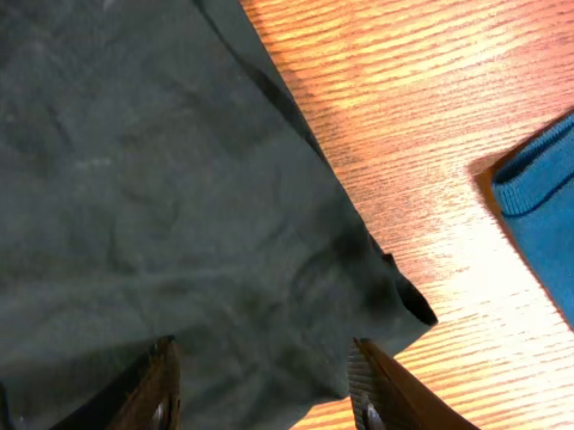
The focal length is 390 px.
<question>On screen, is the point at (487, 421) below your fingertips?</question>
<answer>yes</answer>
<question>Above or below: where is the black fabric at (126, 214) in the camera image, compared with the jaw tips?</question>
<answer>above</answer>
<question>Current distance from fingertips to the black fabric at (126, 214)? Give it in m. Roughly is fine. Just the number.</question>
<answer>0.11</answer>
